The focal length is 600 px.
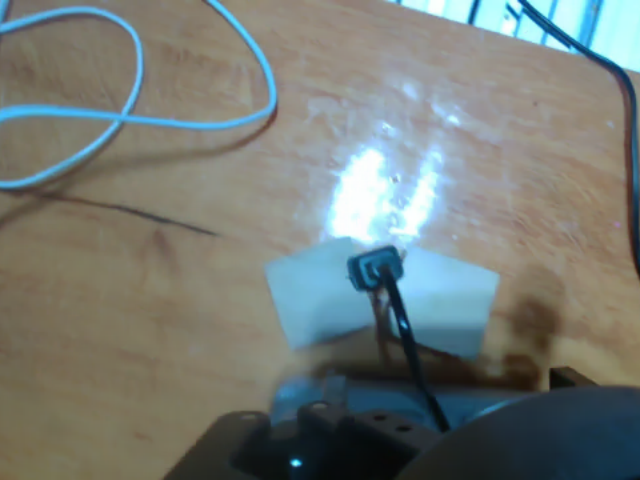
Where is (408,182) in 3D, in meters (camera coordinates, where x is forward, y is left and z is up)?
(0.366, -0.054, 0.035)

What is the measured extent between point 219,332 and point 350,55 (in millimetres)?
188

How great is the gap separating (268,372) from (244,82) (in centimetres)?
17.9

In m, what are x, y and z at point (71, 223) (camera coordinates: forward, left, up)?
(0.378, 0.153, 0.010)

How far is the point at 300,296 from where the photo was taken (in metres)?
0.316

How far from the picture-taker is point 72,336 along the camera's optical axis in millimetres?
375

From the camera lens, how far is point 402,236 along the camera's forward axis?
365 mm

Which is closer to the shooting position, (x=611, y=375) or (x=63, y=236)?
(x=611, y=375)

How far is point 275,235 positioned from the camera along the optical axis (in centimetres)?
37.0

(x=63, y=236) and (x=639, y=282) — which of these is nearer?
(x=639, y=282)

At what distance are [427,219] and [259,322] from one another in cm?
12.0

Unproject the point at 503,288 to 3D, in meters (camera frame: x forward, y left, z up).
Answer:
(0.359, -0.110, -0.029)

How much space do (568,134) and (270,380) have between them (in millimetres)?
234

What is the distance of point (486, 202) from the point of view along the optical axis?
36.3 centimetres

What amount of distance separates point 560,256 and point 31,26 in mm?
357

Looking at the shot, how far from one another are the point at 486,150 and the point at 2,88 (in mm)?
302

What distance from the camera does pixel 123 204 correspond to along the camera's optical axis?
1.237ft

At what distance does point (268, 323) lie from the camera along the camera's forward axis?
36.8 cm

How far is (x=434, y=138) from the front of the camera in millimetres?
366

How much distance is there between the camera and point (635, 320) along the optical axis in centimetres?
35.3
